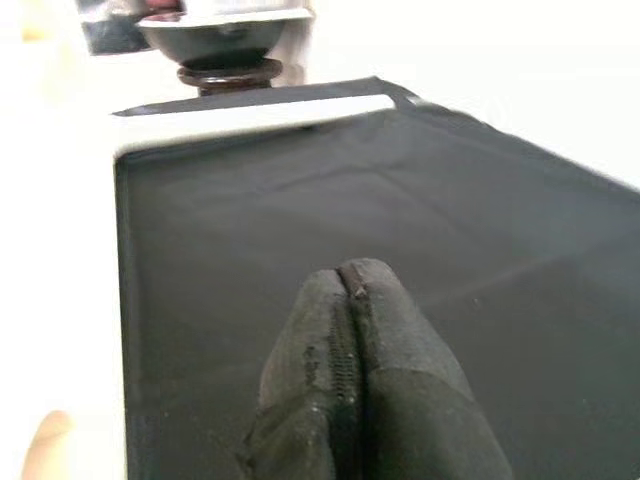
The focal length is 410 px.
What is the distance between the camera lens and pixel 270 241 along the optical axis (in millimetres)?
394

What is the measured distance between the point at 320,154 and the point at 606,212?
340 millimetres

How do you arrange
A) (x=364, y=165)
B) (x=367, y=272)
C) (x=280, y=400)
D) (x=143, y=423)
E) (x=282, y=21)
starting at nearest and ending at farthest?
(x=280, y=400)
(x=367, y=272)
(x=143, y=423)
(x=364, y=165)
(x=282, y=21)

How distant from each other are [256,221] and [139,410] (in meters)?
0.221

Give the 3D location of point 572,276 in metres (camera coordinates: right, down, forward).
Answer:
(0.218, 0.032, 0.354)

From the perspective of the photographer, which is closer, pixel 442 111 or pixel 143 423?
pixel 143 423

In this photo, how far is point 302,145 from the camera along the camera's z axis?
567 millimetres

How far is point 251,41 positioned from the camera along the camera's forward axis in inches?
35.38

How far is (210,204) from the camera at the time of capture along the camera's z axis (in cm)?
44.2

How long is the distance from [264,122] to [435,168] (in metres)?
0.235

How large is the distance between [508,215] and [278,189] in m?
0.255

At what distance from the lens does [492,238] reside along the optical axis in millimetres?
403

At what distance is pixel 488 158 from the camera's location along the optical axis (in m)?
0.554

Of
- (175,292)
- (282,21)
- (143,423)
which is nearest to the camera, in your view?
(143,423)

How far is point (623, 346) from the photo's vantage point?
0.950 ft

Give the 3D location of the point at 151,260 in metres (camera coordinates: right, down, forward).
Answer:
(-0.149, 0.018, 0.354)

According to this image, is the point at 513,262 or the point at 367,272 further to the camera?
the point at 513,262

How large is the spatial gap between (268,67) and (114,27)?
1.261 feet

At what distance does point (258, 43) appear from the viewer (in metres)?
0.903

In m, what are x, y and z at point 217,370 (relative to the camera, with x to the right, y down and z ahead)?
(-0.069, 0.087, 0.269)

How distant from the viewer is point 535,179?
49.8 cm

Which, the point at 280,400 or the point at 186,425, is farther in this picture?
the point at 186,425

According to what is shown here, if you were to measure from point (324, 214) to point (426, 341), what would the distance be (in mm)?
373
